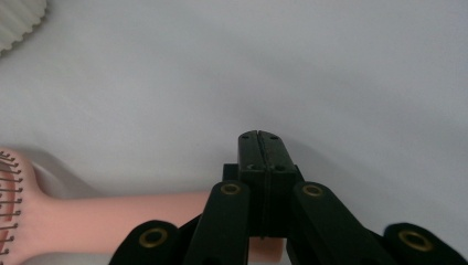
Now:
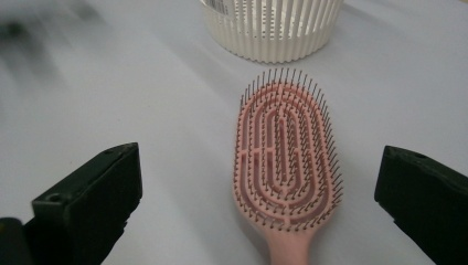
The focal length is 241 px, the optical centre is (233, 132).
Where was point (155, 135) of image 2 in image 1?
out of view
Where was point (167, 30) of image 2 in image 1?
out of view
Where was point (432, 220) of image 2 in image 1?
on the gripper
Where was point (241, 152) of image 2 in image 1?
out of view
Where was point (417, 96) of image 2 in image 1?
[174, 98]
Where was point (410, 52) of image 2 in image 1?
[175, 18]
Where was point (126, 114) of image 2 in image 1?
out of view
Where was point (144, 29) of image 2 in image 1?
out of view
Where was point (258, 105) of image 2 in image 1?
out of view
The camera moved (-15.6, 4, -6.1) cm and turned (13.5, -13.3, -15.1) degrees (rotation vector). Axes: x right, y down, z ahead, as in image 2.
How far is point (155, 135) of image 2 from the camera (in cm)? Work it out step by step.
In image 1: out of view, so can't triangulate
Estimated depth ~ 20.5 cm
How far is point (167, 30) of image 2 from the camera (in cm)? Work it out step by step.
In image 1: out of view, so can't triangulate
Estimated depth ~ 28.2 cm
